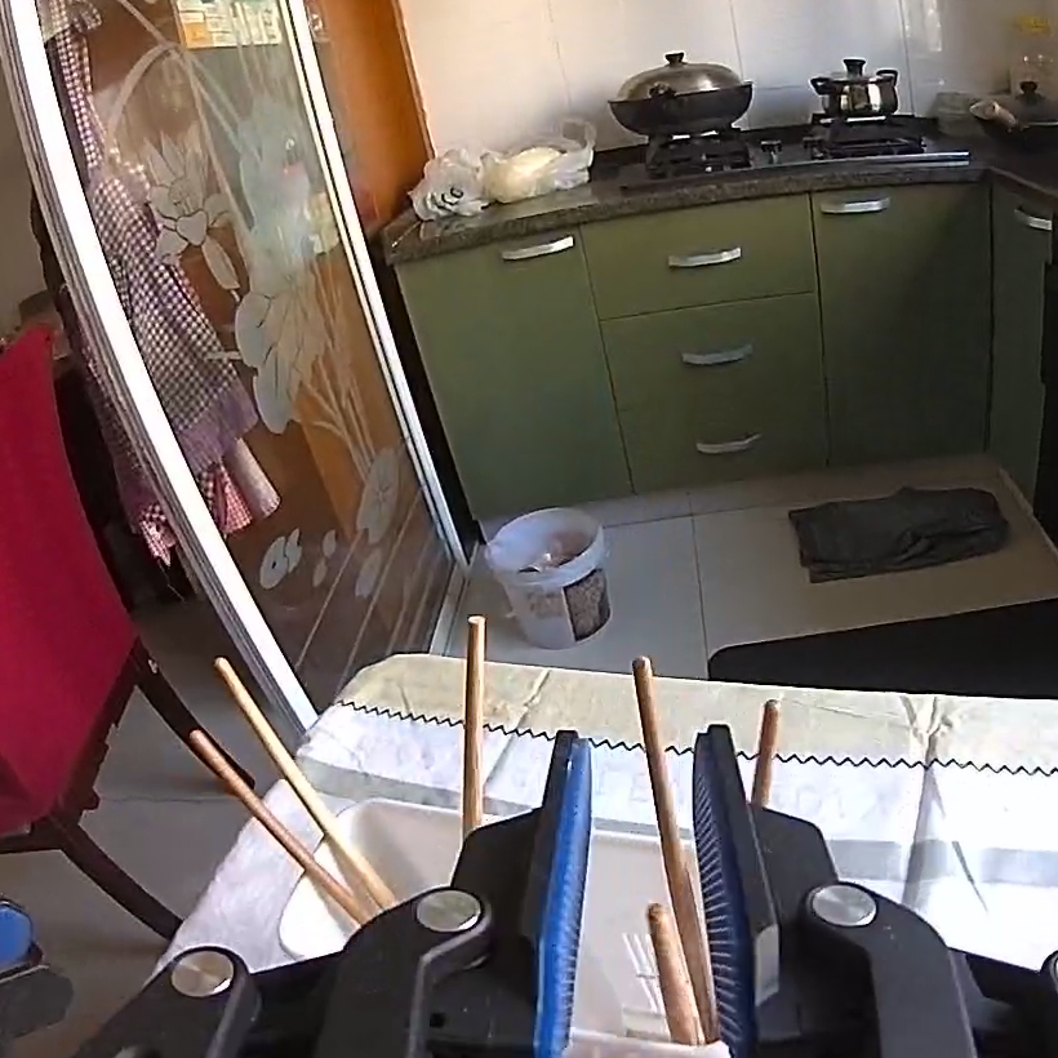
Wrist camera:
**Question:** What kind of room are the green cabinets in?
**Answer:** A kitchen

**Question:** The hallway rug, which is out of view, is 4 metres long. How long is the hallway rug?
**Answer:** 4 metres

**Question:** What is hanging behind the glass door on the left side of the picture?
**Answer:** A checked cloth garment

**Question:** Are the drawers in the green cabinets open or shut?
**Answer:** The drawers are shut.

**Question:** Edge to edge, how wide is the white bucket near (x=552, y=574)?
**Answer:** ~21.7 cm.

